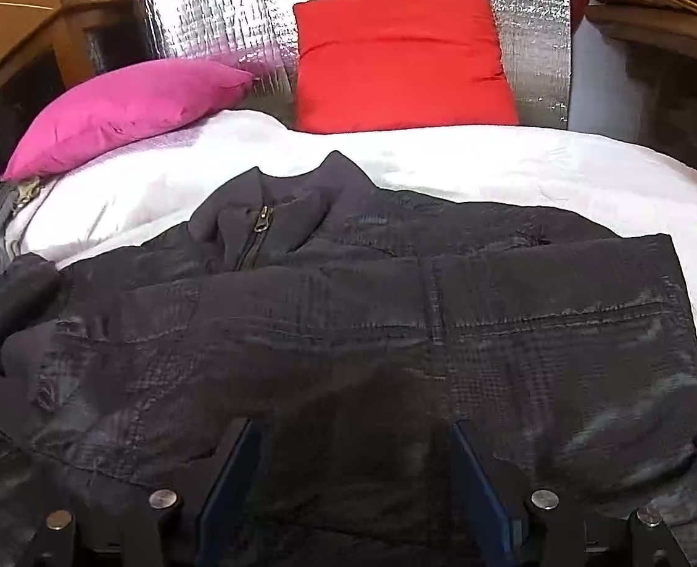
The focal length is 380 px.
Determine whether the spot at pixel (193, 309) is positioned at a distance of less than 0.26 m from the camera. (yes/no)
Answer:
yes
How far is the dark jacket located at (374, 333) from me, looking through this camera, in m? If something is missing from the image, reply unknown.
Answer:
Close to 0.171 m.
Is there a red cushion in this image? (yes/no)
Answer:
yes
